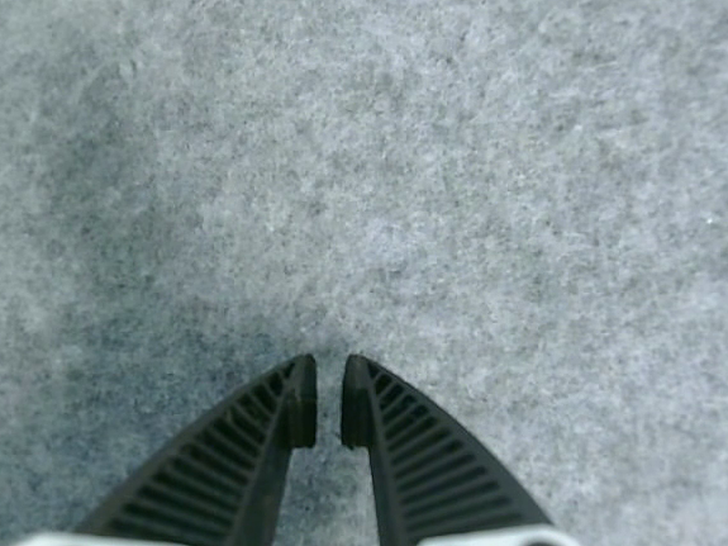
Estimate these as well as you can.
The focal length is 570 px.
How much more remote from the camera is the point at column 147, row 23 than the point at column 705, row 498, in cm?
3.5
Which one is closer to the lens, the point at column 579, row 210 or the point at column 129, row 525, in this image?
point at column 129, row 525
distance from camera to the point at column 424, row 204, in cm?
14.7
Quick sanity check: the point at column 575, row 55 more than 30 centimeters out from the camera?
No
